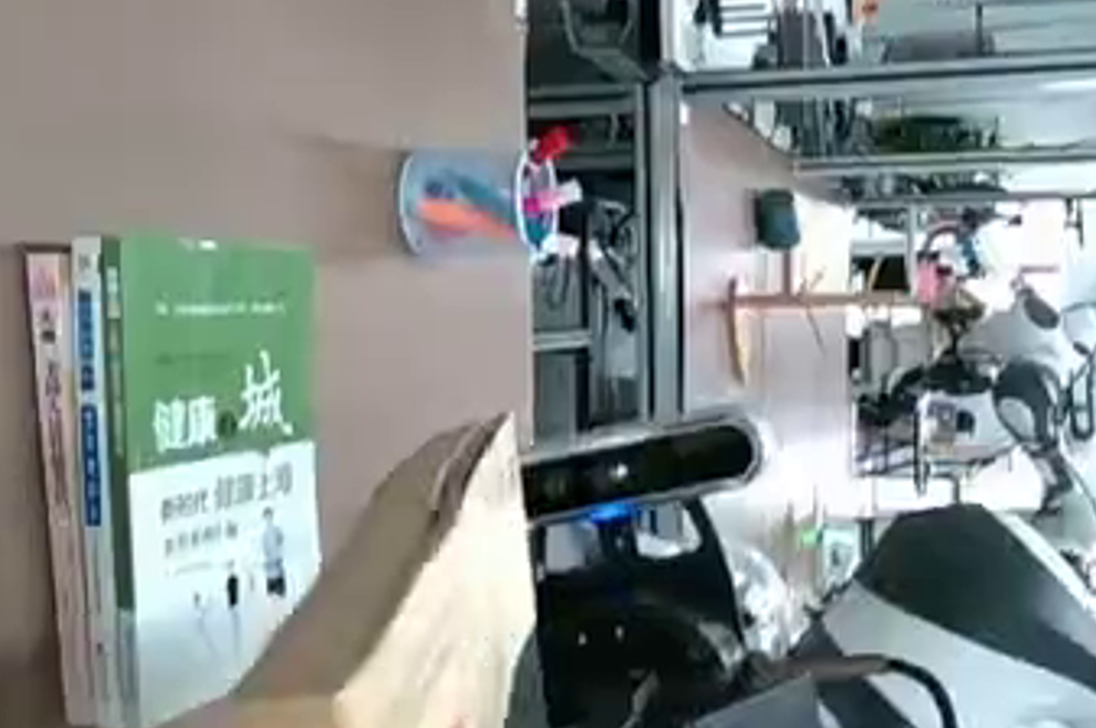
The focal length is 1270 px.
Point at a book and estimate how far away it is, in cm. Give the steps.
Pixel: (47, 271)
Edge pixels: (48, 250), (73, 721)
Size in the image = √((73 − 48)² + (721 − 250)²) = 472 px
True size ≈ 22.8 cm
Distance = focal length × true size / size in the image = 1270 × 22.8 / 472 = 61.3 cm
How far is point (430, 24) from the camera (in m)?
1.01
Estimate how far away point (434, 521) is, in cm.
15.9
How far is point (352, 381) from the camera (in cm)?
89.9
